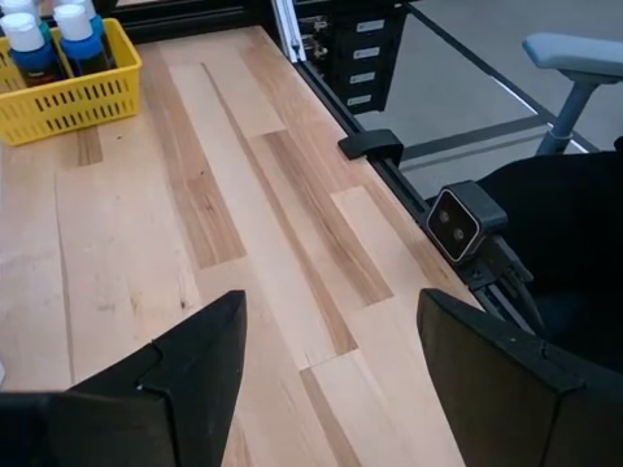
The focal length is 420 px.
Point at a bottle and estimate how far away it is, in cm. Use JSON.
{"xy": [34, 57], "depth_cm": 36.5}
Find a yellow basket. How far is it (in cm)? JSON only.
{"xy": [29, 114], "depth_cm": 37.8}
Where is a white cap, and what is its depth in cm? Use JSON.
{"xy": [17, 23], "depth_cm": 35.1}
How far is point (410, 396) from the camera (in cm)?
26.3
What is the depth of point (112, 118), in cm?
42.5
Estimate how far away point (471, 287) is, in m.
0.313
